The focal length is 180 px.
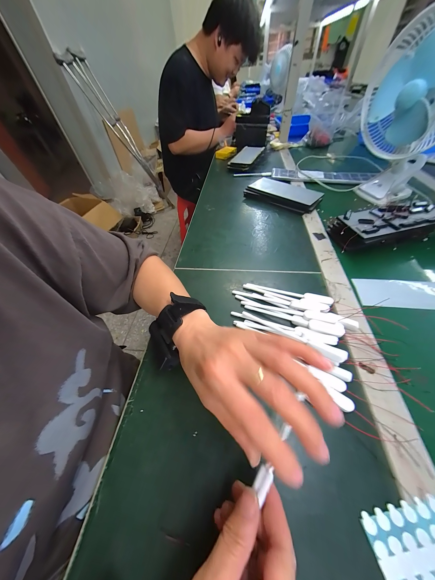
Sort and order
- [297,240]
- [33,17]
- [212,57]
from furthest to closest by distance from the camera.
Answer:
[33,17], [212,57], [297,240]

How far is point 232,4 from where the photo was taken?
2.490 ft

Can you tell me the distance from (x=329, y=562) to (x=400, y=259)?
1.696 ft

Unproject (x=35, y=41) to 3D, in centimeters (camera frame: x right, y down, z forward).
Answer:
(-111.8, -153.2, 113.5)

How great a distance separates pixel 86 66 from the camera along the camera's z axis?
1320 millimetres

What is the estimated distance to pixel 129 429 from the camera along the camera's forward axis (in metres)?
0.223

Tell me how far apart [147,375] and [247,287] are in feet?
0.707

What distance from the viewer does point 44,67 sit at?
1215mm

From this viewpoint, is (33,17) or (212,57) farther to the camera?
(33,17)

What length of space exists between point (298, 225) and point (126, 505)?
1.811ft

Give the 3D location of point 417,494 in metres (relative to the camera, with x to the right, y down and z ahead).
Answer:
(0.190, 0.195, 0.176)

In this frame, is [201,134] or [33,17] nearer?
[201,134]

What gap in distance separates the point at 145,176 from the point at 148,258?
1933 mm

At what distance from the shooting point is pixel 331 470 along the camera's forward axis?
0.190 metres

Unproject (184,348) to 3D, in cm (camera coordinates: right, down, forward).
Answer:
(-3.5, 6.3, 19.8)

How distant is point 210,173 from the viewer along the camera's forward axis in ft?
2.234

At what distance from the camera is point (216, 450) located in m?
0.208

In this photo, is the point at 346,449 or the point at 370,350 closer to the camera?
the point at 346,449

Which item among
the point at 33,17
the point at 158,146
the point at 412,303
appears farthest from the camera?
the point at 158,146

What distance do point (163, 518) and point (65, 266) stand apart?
0.268m

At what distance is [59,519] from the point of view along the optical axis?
0.715ft

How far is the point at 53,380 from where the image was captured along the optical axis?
0.611 feet

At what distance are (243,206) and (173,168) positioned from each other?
32.03 inches
